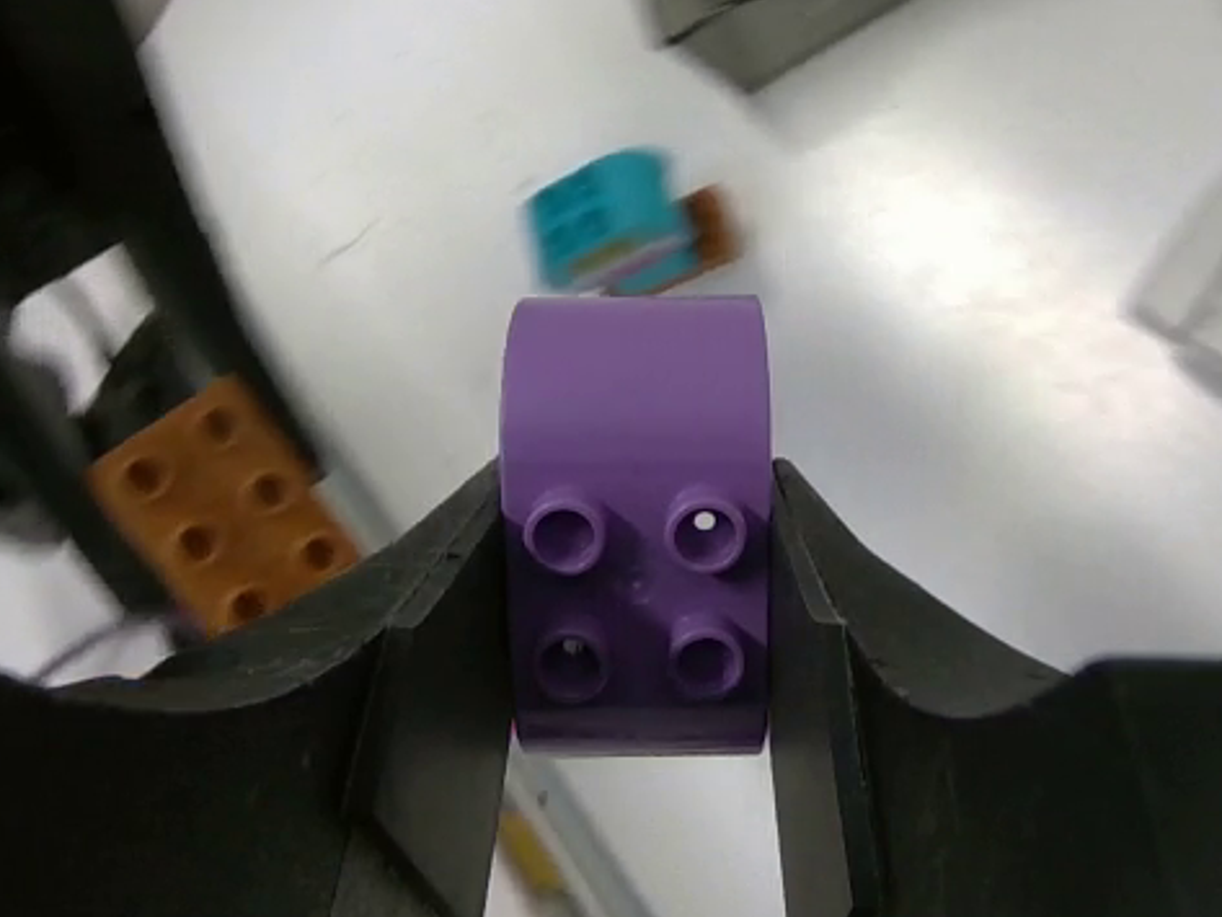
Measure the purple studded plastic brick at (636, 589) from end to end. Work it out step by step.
Actual size ≈ 5.5 cm
Edge pixels: (636, 298), (636, 750)
Apparent size = 750 - 298 = 452 px
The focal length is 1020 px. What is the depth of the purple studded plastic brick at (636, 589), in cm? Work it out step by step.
Distance = focal length · actual size / apparent size = 1020 · 5.5 / 452 = 12.4 cm
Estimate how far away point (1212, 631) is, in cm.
30.8
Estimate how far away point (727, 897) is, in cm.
37.2
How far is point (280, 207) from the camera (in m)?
0.567
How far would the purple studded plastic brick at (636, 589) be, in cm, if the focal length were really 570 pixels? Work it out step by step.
Distance = focal length · actual size / apparent size = 570 · 5.5 / 452 = 6.9 cm
